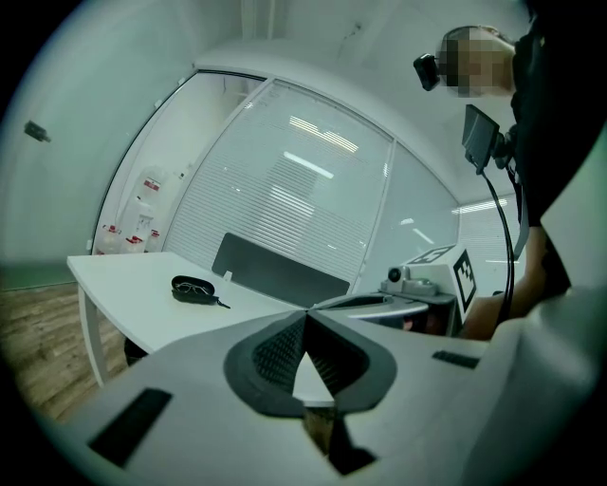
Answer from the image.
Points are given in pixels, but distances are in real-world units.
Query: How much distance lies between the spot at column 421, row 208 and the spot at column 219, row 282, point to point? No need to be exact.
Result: 64 inches
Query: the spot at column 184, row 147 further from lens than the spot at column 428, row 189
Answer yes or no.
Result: yes
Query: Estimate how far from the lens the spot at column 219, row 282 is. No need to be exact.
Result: 25 inches
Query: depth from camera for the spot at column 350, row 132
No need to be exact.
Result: 37 inches
